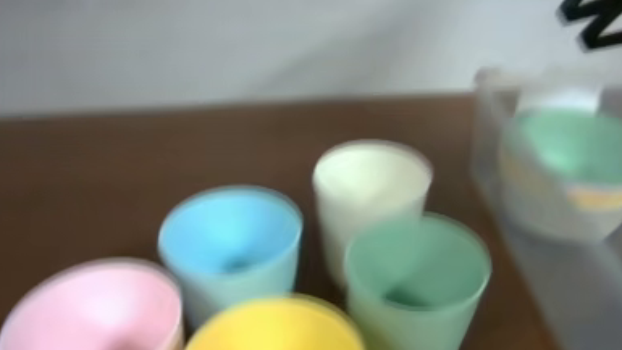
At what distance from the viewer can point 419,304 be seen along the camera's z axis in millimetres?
320

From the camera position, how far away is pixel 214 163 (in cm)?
52.3

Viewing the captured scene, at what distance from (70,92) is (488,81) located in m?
0.452

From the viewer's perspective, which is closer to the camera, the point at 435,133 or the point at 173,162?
the point at 173,162

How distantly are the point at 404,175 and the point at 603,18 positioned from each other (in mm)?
174

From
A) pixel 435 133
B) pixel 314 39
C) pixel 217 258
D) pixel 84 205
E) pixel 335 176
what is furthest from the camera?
pixel 314 39

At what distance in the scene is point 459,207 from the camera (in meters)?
0.450

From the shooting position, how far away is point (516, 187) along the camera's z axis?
0.396 meters

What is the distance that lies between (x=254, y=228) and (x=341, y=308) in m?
0.084

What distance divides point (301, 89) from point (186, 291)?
0.400 m

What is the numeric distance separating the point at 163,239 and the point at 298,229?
72mm

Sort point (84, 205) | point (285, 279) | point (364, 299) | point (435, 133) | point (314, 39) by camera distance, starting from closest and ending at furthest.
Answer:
point (364, 299)
point (285, 279)
point (84, 205)
point (435, 133)
point (314, 39)

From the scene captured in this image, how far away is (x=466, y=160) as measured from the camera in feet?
1.701

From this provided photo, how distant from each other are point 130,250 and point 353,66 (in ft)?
1.130

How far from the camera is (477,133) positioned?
449 mm

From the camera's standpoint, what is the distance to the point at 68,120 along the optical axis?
605mm

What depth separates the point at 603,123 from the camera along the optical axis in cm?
43.1

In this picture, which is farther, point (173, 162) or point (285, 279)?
point (173, 162)

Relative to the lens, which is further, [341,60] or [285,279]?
[341,60]

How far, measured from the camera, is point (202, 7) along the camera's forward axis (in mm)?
581

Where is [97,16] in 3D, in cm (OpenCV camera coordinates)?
(-22.0, -16.4, 57.7)

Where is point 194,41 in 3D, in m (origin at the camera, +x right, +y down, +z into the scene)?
(-0.126, -0.146, 0.599)

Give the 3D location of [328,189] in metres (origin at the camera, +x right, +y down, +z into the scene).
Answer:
(0.013, 0.010, 0.351)
